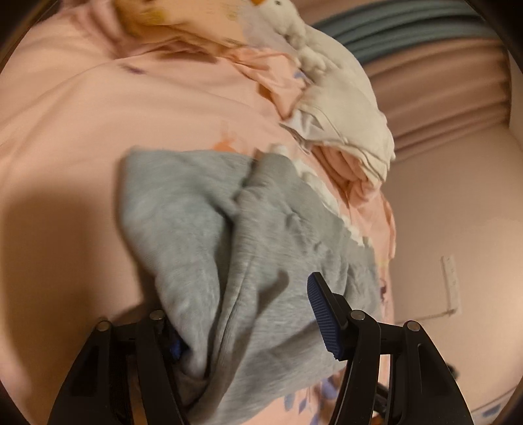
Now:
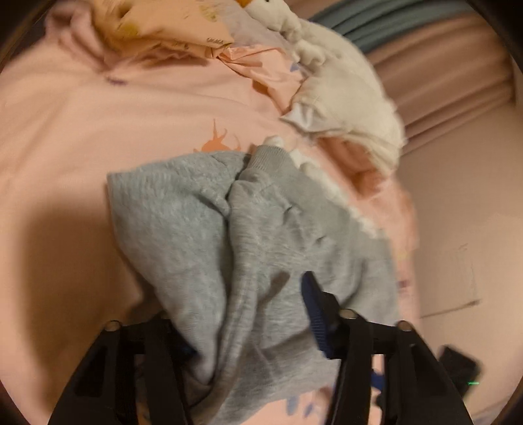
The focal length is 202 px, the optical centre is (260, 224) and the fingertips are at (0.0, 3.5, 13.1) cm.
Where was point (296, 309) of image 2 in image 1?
[296, 311]
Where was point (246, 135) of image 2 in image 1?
[252, 139]
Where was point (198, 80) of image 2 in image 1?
[208, 78]
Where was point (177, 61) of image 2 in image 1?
[188, 55]
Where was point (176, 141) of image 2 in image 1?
[188, 139]
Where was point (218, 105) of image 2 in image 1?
[227, 106]
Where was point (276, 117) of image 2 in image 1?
[277, 122]
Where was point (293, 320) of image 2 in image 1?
[293, 321]
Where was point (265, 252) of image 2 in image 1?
[274, 253]
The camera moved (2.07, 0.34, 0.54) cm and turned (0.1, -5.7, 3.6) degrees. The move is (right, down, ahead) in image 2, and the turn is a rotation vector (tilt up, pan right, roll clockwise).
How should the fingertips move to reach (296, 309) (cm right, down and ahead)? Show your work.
Match in image 1: (296, 311)
Lens distortion: small
Corrected for the turn = (296, 311) rotated by (-0.1, 5.7, -3.6) degrees = (323, 310)
Shift in x = 323 − 296 = 27 px
Pixels from centre = 323 − 260 = 63 px
Depth = (focal length × move right − pixels from centre × move ahead) / shift = (202 × 2.07 − 63 × 0.54) / 27 = (418.14 − 34.02) / 27 = 384.12 / 27 = 14.2 cm
Right of the camera ≈ 2.7 cm
Down from the camera ≈ 6.5 cm
Offset = (right, down, depth) − fingertips = (2.7, 6.5, 14.2) − (0.0, 3.5, 13.1) = (2.7, 3.0, 1.1) cm
Between the fingers? no
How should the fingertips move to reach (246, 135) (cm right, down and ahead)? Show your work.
Match in image 1: (252, 139)
Lens distortion: small
Corrected for the turn = (252, 139) rotated by (-0.1, 5.7, -3.6) degrees = (267, 139)
Shift in x = 267 − 246 = 21 px
Pixels from centre = 267 − 260 = 7 px
Depth = (focal length × move right − pixels from centre × move ahead) / shift = (202 × 2.07 − 7 × 0.54) / 21 = (418.14 − 3.78) / 21 = 414.36 / 21 = 19.7 cm
Right of the camera ≈ -1.4 cm
Down from the camera ≈ -9.4 cm
Offset = (right, down, depth) − fingertips = (-1.4, -9.4, 19.7) − (0.0, 3.5, 13.1) = (-1.4, -12.9, 6.6) cm
Between the fingers? no
